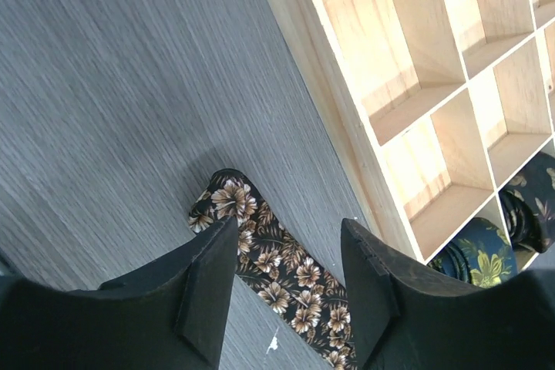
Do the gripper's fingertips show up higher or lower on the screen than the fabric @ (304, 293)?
Higher
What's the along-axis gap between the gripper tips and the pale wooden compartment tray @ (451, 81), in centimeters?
16.6 centimeters
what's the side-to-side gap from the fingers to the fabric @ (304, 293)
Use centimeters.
Right: 1.1 centimeters
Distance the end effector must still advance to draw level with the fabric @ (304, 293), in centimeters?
2.6 centimeters
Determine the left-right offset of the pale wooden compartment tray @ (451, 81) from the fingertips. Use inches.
Right: 5.3 inches
